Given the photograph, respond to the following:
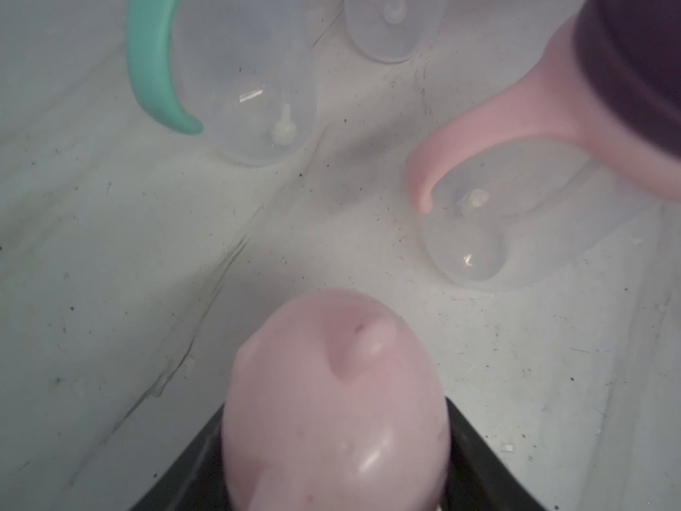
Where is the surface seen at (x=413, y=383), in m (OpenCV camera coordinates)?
(0.018, 0.029, 0.069)

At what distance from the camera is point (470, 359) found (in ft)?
0.579

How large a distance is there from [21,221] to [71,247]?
0.121 ft

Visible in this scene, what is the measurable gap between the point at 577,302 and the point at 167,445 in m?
0.262

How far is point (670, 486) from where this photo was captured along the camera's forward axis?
0.165 m

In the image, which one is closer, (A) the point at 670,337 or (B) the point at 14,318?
(B) the point at 14,318

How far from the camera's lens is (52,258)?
0.568 ft

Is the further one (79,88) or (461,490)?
(79,88)

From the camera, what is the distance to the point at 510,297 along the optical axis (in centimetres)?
19.1

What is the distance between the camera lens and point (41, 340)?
6.27 inches

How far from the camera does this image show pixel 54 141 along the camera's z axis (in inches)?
7.74

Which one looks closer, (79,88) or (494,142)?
(494,142)

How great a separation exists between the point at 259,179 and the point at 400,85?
142 mm

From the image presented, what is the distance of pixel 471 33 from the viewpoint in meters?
0.269

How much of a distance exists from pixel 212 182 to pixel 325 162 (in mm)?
80

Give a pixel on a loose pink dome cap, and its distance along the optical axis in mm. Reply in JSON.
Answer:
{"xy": [337, 399], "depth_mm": 62}

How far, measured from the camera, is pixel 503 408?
0.170m

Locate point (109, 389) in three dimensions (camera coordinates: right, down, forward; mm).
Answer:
(-124, 67, 155)
